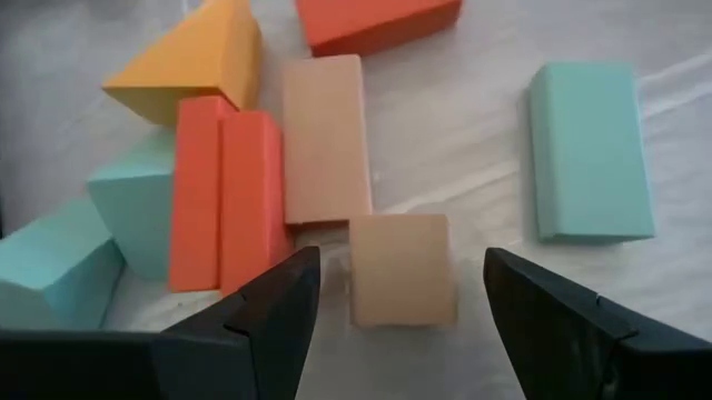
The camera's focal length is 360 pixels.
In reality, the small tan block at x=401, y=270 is 31 mm wide.
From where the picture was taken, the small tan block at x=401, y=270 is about 109 mm away.
